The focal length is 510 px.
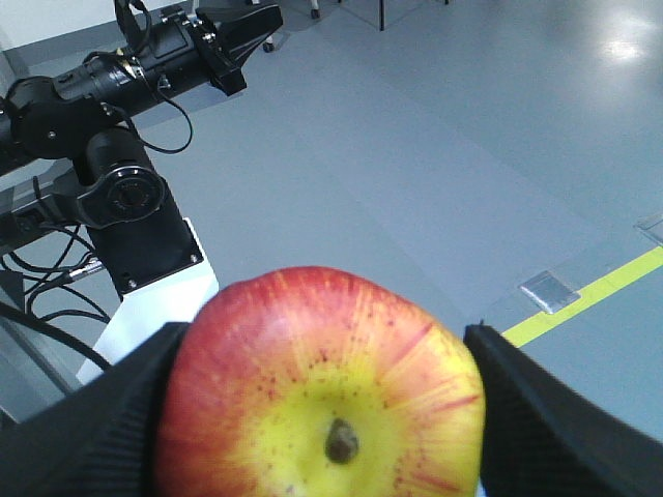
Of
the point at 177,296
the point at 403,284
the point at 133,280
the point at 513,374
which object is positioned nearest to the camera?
the point at 513,374

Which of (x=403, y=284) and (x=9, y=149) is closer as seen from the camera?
(x=9, y=149)

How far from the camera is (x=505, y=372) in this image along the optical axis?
9.7 cm

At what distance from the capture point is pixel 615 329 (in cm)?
134.8

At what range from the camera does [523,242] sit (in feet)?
5.266

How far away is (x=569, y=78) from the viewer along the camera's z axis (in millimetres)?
2286

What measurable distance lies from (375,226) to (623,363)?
2.629ft

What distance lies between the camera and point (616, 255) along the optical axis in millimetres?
1536

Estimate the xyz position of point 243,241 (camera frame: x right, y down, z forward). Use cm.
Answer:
(-29.9, 3.4, 172.7)

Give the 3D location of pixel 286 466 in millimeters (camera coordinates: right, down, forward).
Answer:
(-8, 42, 93)

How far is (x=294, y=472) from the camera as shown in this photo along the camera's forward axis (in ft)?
0.306

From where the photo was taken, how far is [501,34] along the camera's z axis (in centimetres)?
264.2

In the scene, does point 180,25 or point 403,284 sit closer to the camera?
point 180,25

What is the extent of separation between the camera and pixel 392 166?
1.948 m

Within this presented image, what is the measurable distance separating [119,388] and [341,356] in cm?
3.9

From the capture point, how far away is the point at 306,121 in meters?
2.226

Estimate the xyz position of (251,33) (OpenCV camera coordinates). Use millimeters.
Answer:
(-76, -184, 478)

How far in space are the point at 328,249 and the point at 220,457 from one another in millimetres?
1574

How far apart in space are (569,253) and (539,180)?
0.355 m

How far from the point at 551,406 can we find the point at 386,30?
296.1cm

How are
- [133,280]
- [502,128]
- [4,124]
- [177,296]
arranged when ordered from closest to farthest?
[4,124], [133,280], [177,296], [502,128]

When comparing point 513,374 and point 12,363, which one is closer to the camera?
point 513,374

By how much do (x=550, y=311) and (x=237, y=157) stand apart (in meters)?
1.297
